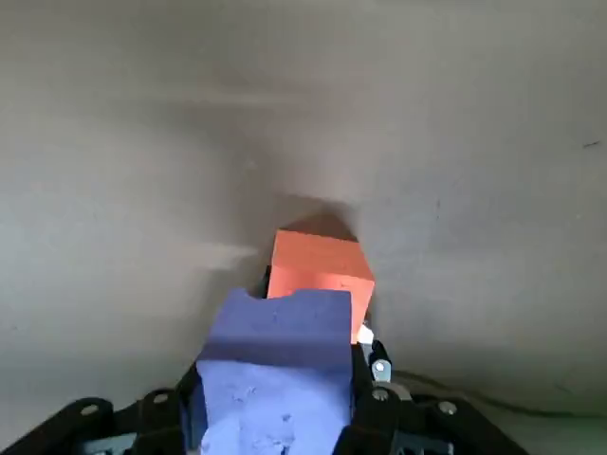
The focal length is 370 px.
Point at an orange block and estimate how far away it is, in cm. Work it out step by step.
Position in the image: (318, 265)
Edge pixels: (271, 264), (371, 297)
Apparent size = sqrt((371 - 271)^2 + (297 - 264)^2) = 105 px
Physical size ≈ 5.6 cm
Distance from the camera = focal length * physical size / apparent size = 370 * 5.6 / 105 = 19.7 cm
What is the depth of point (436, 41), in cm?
22.1
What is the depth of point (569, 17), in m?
0.217
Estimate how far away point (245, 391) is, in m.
0.125
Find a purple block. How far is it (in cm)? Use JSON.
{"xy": [275, 365], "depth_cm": 12.5}
